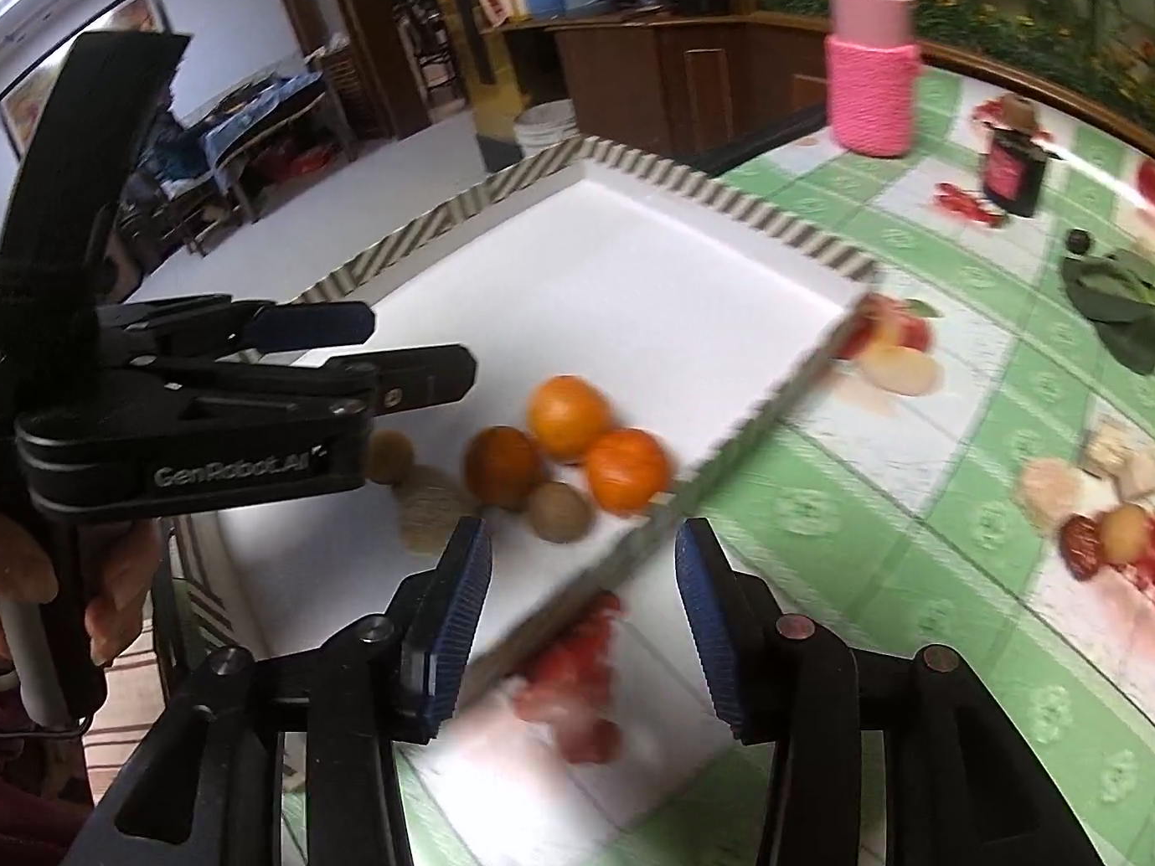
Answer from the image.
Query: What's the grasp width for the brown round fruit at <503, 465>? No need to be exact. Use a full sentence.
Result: The span of the brown round fruit at <503, 465> from edge to edge is 29 millimeters.
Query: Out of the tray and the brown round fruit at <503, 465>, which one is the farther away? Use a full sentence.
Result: For the tray versus the brown round fruit at <503, 465>, the deeper object is the tray.
